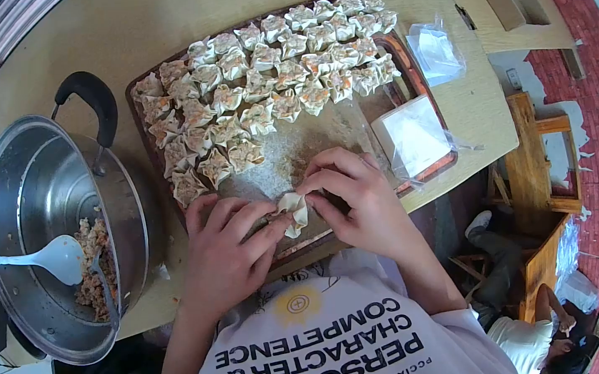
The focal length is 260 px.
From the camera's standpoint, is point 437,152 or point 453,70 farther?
point 453,70

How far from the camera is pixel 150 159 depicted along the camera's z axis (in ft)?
0.885

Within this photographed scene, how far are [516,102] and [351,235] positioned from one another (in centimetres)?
150.3

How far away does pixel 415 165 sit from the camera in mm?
285

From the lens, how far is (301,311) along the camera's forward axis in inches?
9.14

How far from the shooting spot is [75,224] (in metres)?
0.260

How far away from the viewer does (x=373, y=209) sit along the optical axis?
0.235 m

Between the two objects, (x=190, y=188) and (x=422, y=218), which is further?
(x=422, y=218)

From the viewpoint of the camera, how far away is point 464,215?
1465mm

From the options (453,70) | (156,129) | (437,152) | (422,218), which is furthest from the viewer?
(422,218)

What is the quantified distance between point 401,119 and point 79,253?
0.467 m

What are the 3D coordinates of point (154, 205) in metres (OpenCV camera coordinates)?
(-0.175, 0.020, 0.275)

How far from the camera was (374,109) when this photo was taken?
1.009 feet

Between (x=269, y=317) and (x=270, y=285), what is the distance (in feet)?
0.280

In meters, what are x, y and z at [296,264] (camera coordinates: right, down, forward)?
(-0.004, 0.098, 0.315)

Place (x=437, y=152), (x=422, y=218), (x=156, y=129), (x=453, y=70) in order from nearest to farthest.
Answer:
(x=156, y=129) → (x=437, y=152) → (x=453, y=70) → (x=422, y=218)

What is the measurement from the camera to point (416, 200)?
336mm

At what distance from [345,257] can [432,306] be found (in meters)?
0.146

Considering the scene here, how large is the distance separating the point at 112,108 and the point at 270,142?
177mm

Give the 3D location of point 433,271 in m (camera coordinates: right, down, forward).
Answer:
(0.170, 0.103, 0.280)

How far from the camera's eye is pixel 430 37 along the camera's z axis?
1.053ft

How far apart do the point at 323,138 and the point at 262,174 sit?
0.082 metres
